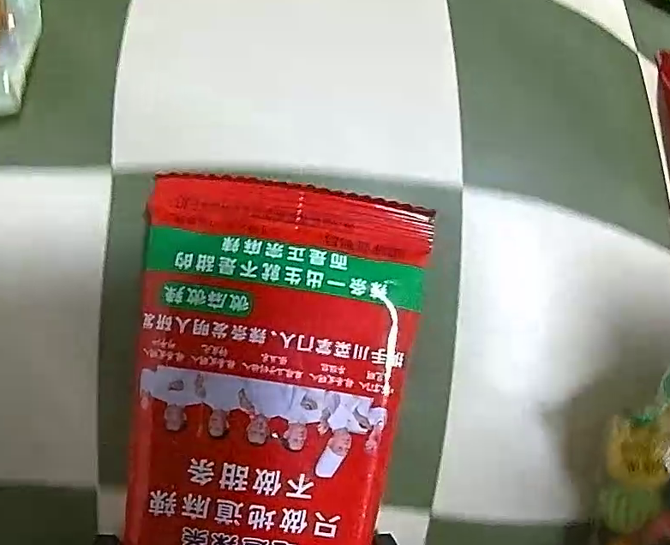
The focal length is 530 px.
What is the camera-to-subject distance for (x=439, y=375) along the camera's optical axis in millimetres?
113

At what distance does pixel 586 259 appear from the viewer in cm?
12.7

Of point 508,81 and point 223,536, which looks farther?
point 508,81

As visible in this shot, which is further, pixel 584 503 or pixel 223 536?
pixel 584 503

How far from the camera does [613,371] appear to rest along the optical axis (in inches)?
4.91

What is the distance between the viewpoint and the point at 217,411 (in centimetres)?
9.0

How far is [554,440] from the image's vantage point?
11.7cm

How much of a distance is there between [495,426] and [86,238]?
9.8cm

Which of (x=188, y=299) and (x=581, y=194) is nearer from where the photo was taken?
(x=188, y=299)

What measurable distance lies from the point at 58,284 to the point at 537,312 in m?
0.106

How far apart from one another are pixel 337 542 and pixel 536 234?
8.5 cm

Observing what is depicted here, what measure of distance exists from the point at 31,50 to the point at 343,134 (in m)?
0.075

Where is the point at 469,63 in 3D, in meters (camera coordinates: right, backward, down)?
(0.036, -0.128, -0.056)

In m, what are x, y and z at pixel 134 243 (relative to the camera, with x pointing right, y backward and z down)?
(-0.040, -0.102, -0.007)

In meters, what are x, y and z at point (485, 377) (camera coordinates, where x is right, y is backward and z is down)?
(0.035, -0.115, 0.022)

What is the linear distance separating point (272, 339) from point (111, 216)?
0.043 meters

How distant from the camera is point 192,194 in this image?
0.093m

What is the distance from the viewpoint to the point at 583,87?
138 millimetres

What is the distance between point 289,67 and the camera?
0.116 metres

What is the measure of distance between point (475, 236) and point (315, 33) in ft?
0.196

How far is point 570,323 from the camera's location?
12.3 centimetres
